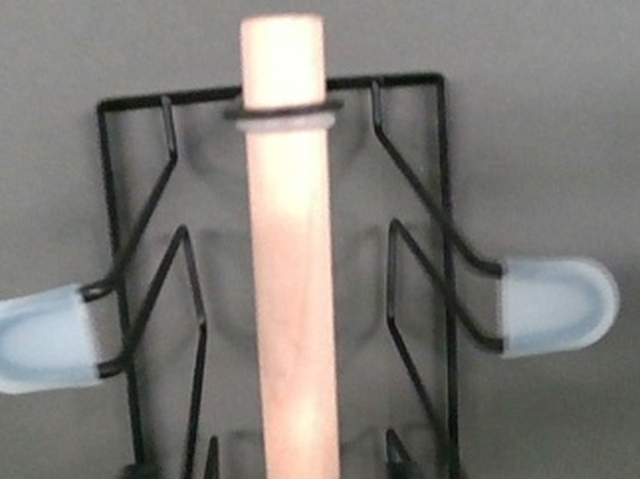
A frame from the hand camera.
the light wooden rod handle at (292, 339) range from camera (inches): 5.4
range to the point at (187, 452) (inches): 12.4
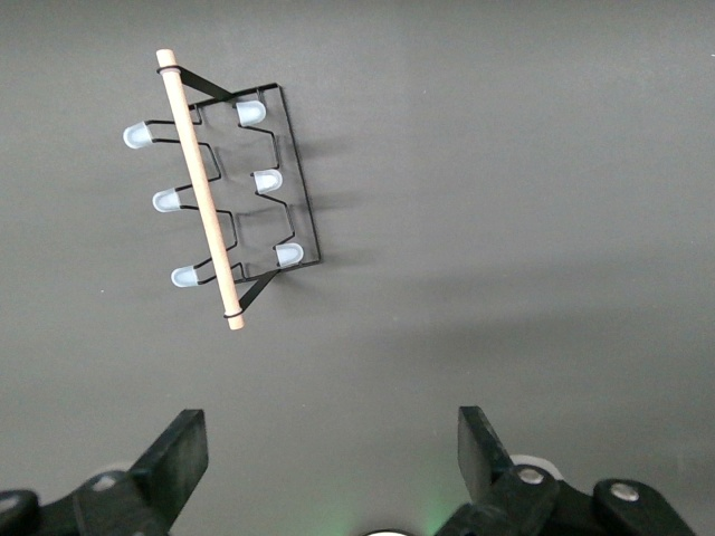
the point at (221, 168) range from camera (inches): 21.5
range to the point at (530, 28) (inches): 20.0
